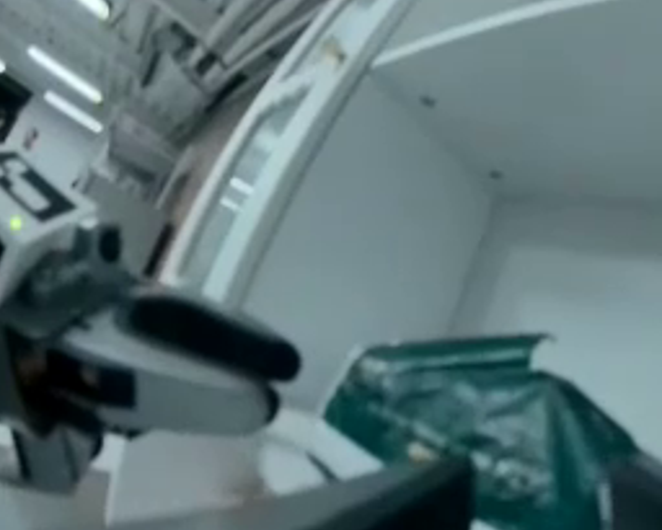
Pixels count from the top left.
Operator: am i right that the spot at pixel (197, 244) is further from camera than the spot at pixel (314, 192)
Robot: Yes
Operator: For this image, determine the depth of the spot at pixel (208, 233).
Robot: 50.8 cm
Operator: The spot at pixel (484, 130) is how far from the camera?
Robot: 35.0 cm
Operator: Please report the distance between the lens and the spot at pixel (425, 383).
Robot: 17.5 cm
